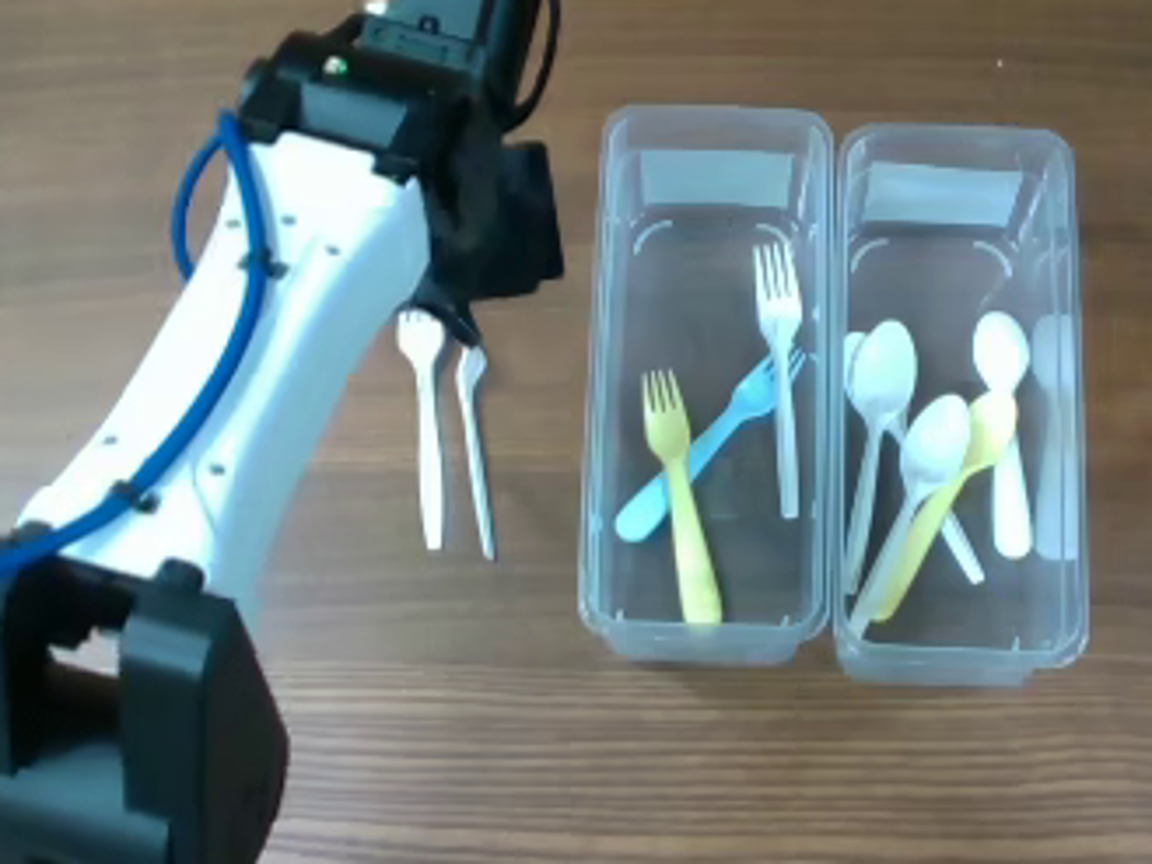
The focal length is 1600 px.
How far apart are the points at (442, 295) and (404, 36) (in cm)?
15.2
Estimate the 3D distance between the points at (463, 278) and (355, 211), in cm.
20.4
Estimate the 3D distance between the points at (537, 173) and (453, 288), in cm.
6.7
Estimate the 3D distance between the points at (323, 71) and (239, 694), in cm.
23.1
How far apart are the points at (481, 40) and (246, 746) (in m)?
0.306
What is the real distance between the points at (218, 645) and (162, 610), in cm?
2.0
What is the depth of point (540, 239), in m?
0.747
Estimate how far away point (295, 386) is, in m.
0.515
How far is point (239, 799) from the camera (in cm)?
50.1
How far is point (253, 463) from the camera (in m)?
0.495
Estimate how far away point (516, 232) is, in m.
0.747
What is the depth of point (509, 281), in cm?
74.7
